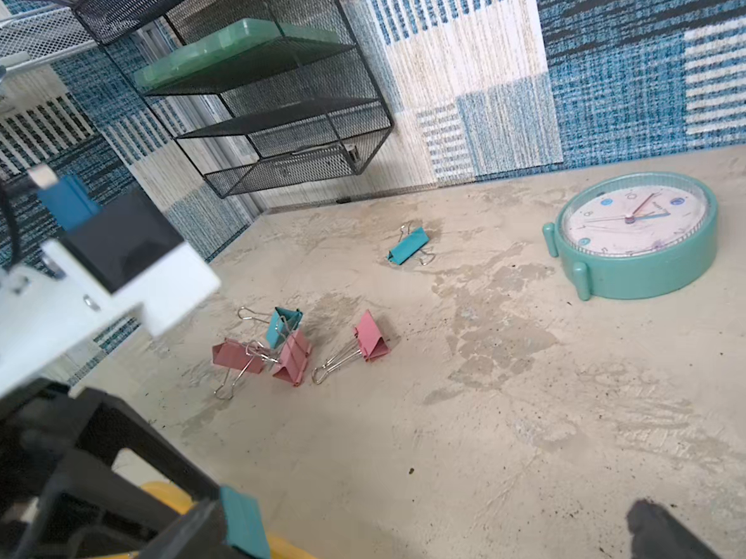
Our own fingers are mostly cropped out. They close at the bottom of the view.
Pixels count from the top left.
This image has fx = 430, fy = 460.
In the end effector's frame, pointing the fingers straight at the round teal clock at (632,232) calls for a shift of 17 centimeters right and 3 centimeters down.
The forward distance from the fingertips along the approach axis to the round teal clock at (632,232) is 28 centimeters.
